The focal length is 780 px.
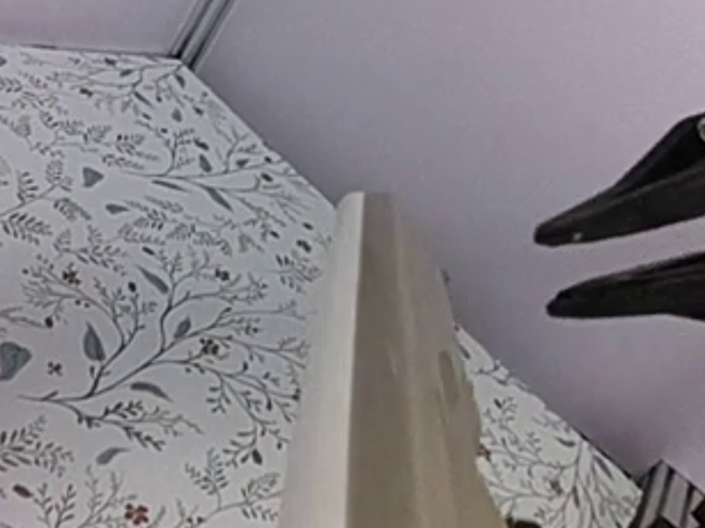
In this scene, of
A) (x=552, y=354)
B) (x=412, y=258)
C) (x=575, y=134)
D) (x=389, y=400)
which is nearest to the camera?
(x=389, y=400)

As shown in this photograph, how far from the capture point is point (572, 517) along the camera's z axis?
23.98 inches

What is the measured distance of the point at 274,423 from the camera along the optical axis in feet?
1.689

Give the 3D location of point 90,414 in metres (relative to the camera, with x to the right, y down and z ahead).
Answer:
(-0.150, 0.088, 0.429)

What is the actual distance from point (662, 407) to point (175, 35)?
70.3 centimetres

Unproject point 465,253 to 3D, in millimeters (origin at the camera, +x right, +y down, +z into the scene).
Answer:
(119, -10, 826)

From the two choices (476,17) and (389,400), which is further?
(476,17)

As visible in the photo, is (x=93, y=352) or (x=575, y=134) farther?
(x=575, y=134)

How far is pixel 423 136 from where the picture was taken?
0.825 metres

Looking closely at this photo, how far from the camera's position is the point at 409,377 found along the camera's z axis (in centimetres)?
8.6

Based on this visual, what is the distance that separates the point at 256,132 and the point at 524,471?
51.6 centimetres

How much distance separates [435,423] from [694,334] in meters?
0.722

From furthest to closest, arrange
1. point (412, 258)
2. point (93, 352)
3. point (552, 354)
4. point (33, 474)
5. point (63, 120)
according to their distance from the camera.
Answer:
point (552, 354), point (63, 120), point (93, 352), point (33, 474), point (412, 258)

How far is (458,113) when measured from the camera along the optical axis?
80.2 cm

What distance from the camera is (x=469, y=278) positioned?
2.714ft

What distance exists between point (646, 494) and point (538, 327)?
0.209 meters

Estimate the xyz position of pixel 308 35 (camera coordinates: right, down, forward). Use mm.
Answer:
(-52, -261, 873)

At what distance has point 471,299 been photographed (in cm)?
83.0

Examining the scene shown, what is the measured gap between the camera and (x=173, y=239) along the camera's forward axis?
0.612m

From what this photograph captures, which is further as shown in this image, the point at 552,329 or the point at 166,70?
the point at 166,70

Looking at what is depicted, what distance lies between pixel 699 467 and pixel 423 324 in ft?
2.485

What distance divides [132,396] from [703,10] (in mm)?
600

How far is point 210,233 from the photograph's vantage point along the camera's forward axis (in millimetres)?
649
